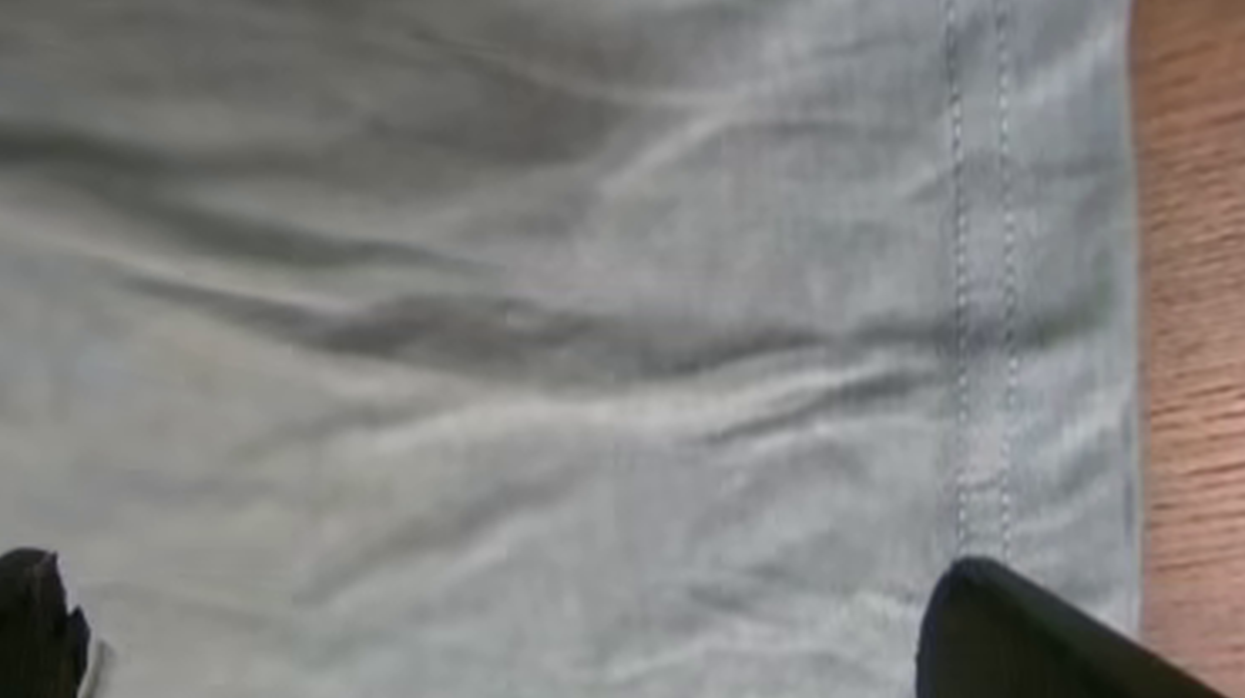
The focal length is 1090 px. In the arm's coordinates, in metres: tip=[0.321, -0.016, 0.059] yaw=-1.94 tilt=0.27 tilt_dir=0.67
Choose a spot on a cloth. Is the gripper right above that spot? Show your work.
Cloth: pixel (374, 115)
Going straight down, the gripper lands at: (607, 319)
Offset right in the image ≈ -0.035 m
Offset up in the image ≈ 0.027 m
Image right, in the arm's axes = (cos(yaw), sin(yaw)) = (cos(-1.94), sin(-1.94)) = (-0.361, -0.933)
Image up, in the arm's axes = (-sin(yaw), cos(yaw)) = (0.933, -0.361)
Move = offset right × image right + offset up × image up = -0.035 × (-0.361, -0.933) + 0.027 × (0.933, -0.361) = (0.038, 0.023) m
New position = tip + move = (0.321, -0.016) + (0.038, 0.023) = (0.359, 0.007) m
Distance to move = √(0.038² + 0.023²) = 0.044 m
Lined up (within 0.02 m)? 0.044 ≥ 0.02, so no
